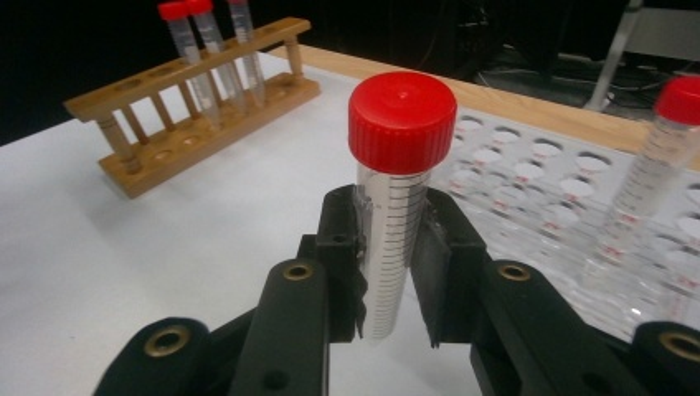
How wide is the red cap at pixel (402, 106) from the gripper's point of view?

approximately 16 millimetres

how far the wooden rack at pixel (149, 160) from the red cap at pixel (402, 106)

approximately 343 millimetres

